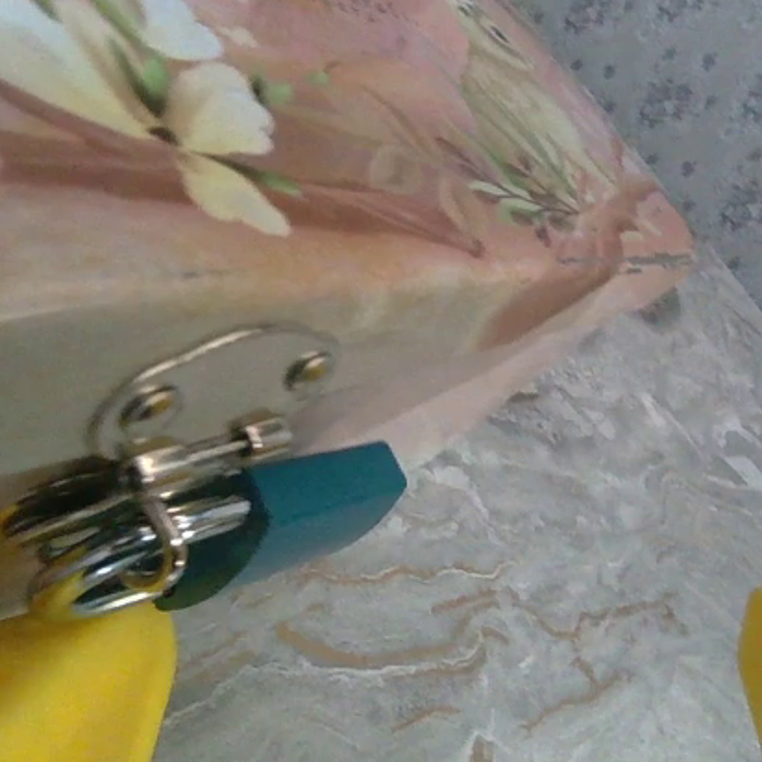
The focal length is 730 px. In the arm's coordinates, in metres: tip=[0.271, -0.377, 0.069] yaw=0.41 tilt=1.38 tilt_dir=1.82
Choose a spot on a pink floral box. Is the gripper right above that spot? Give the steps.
Pink floral box: pixel (215, 152)
Spot straight below the gripper: (254, 752)
Offset right in the picture ~ -0.056 m
Offset up in the picture ~ 0.008 m
Picture right, in the arm's axes = (cos(yaw), sin(yaw)) = (cos(0.41), sin(0.41)) = (0.917, 0.399)
Picture up, in the arm's axes = (-sin(yaw), cos(yaw)) = (-0.399, 0.917)
Move = offset right * picture right + offset up * picture up = -0.056 * (0.917, 0.399) + 0.008 * (-0.399, 0.917) = (-0.055, -0.015) m
Goal = tip + move = (0.271, -0.377) + (-0.055, -0.015) = (0.216, -0.392) m
Distance to move = sqrt((-0.055)**2 + (-0.015)**2) = 0.057 m
Lined up (within 0.02 m)? 0.057 >= 0.02, so no
